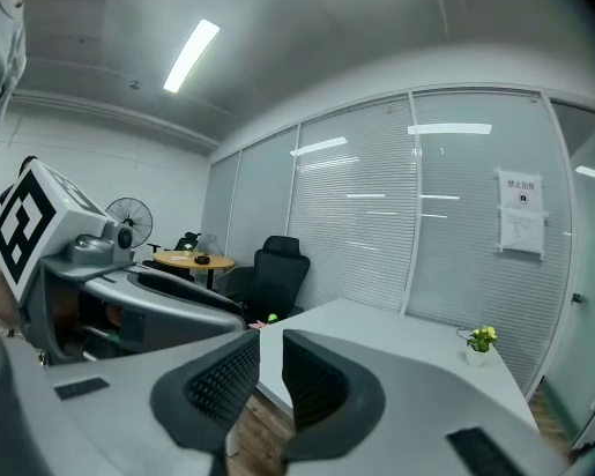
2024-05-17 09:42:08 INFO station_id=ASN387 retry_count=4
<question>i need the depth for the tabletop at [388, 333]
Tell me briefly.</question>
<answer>Maybe 0.74 metres.</answer>
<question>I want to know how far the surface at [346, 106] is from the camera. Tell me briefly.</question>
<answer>Maybe 1.31 metres.</answer>
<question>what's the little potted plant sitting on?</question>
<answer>The potted plant is on the white table.</answer>
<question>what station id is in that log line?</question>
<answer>ASN387</answer>
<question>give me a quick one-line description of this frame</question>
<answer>A wide-angle view of an office with dark gripper fingers in the foreground, a white table, a black office chair, glass partitions with blinds, and a second grey device carrying a white cube with a black-and-white marker.</answer>
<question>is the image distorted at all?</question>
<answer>Yes, there's strong wide-angle distortion, with straight lines like the partition's top edge looking curved.</answer>
